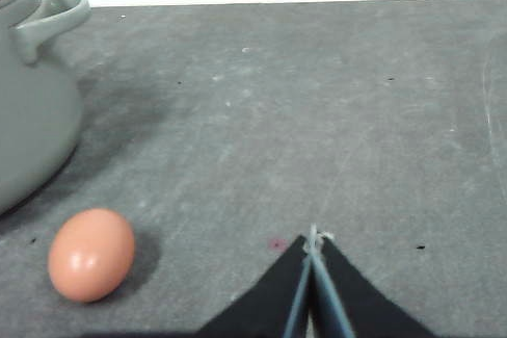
For the pot at pixel (18, 104) to be centred across the width of the image, it must move to the right.
Vertical direction in the photo, the pot at pixel (18, 104) to the egg: down.
